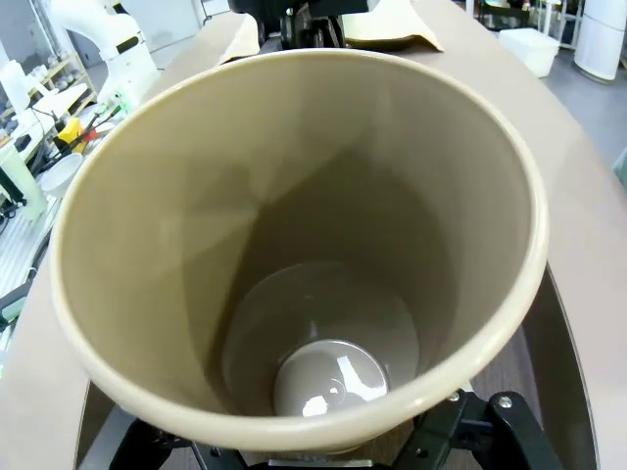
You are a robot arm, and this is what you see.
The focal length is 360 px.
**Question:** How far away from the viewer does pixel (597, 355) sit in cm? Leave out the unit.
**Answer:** 16.5

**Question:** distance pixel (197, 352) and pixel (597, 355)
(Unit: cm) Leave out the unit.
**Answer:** 22.5

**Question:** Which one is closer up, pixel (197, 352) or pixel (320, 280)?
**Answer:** pixel (197, 352)

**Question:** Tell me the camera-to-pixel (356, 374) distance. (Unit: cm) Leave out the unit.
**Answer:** 15.4

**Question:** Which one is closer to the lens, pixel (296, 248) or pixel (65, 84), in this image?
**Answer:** pixel (296, 248)

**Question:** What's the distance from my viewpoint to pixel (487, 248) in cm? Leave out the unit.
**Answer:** 8.5

